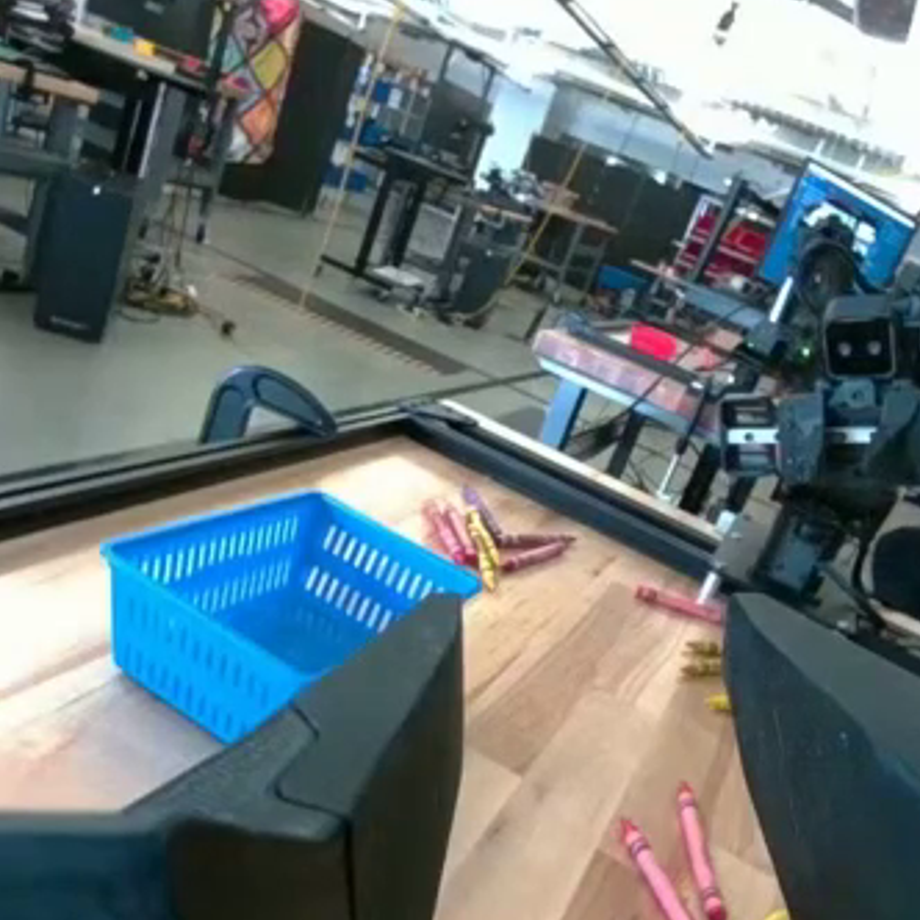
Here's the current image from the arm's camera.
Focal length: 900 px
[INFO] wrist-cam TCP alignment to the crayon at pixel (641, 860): right by 3.9 cm, then down by 23.1 cm
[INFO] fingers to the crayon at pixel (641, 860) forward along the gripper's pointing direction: 21.4 cm
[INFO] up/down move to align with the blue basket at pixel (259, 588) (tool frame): down by 15.4 cm
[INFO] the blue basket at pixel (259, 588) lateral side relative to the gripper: left
